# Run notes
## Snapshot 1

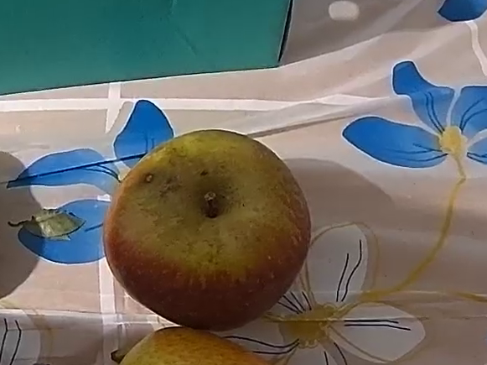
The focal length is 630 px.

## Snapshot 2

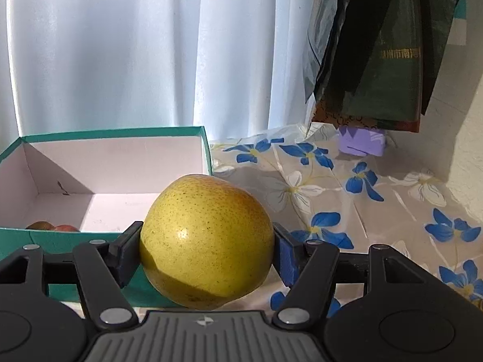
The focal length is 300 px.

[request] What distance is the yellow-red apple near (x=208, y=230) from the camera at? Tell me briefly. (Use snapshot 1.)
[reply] The depth is 19.4 cm.
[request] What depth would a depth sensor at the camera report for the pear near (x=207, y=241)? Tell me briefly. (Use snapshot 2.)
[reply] Roughly 9.8 cm.
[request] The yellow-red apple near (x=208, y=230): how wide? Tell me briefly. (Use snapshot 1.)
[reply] Best guess: 6.6 cm.
